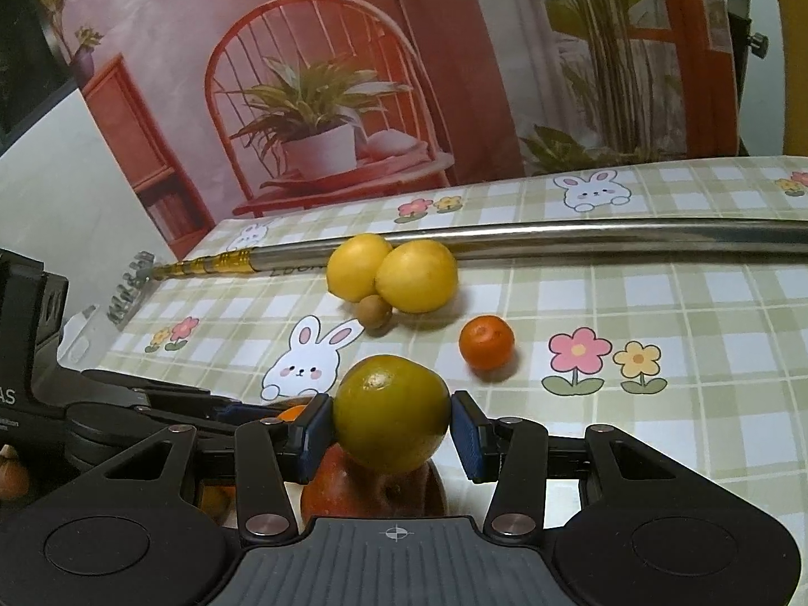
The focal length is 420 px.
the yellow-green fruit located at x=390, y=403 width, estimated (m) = 0.038
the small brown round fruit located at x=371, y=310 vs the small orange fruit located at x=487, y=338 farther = small brown round fruit
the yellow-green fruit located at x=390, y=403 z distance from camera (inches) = 5.0
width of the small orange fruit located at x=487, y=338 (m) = 0.035
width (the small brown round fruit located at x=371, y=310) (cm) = 2.6
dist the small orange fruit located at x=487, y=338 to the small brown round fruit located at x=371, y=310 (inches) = 4.1
